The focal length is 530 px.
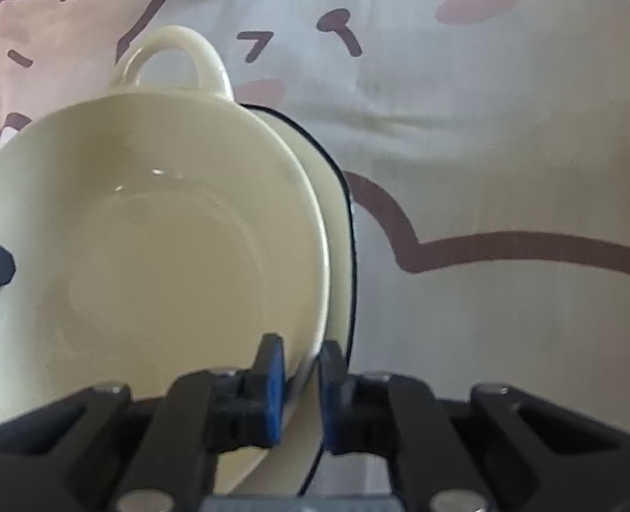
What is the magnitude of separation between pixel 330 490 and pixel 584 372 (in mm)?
107

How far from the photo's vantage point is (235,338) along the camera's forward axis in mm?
173

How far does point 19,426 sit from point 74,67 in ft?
0.993

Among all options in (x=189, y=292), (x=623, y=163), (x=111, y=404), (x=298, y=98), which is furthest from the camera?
(x=298, y=98)

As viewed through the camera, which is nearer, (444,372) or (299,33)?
(444,372)

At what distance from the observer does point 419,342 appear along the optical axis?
202 mm

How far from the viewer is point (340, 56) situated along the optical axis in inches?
10.10

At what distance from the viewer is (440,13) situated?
0.252 metres

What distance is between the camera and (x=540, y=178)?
211 millimetres

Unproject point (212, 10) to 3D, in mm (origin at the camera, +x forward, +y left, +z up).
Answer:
(291, 62, 148)

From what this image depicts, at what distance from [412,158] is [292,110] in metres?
0.065

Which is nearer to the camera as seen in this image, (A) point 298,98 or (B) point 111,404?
(B) point 111,404

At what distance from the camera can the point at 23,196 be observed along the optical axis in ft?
0.625

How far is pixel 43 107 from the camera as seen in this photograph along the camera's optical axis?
30.3 cm

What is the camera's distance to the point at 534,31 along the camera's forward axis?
0.770 feet

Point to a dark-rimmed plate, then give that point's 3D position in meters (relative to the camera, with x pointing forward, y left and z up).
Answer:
[342,247], at (0.152, -0.008, 0.003)

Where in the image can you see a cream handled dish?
(175, 65)

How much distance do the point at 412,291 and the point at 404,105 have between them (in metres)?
0.089

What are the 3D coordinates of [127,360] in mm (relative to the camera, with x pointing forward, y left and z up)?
(184, 69, -39)
